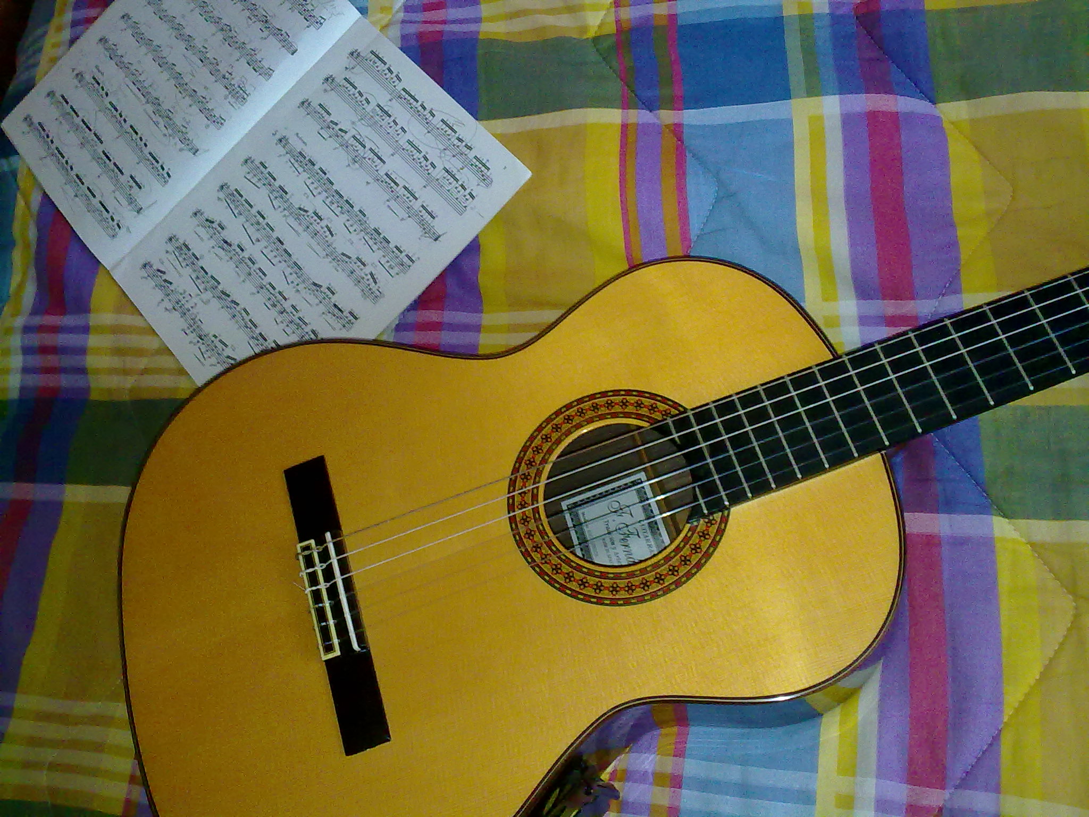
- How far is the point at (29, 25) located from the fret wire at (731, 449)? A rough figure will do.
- My estimate is 713mm.
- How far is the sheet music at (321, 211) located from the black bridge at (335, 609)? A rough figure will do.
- My estimate is 329mm.
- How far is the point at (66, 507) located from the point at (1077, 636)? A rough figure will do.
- My estimate is 714mm.
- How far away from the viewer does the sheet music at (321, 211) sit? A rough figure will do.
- Roughly 822mm.
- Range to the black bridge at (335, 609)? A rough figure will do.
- The depth is 643mm.
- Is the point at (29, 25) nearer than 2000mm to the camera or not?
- yes
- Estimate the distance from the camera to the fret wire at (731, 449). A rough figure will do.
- Approximately 658mm.
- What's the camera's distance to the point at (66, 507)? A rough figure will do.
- Maybe 790mm.
